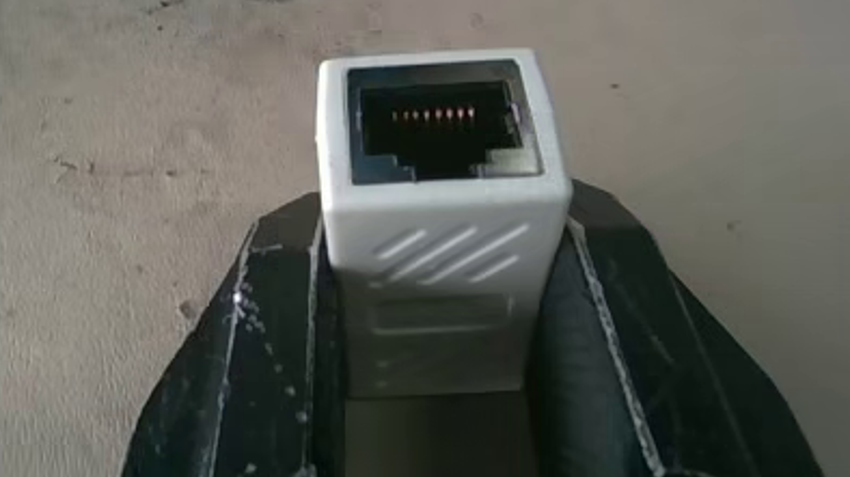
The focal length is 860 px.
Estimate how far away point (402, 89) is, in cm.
8.0
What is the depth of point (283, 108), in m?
0.117
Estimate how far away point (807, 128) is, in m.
0.114
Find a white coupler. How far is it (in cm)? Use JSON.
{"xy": [439, 216], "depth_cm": 7.2}
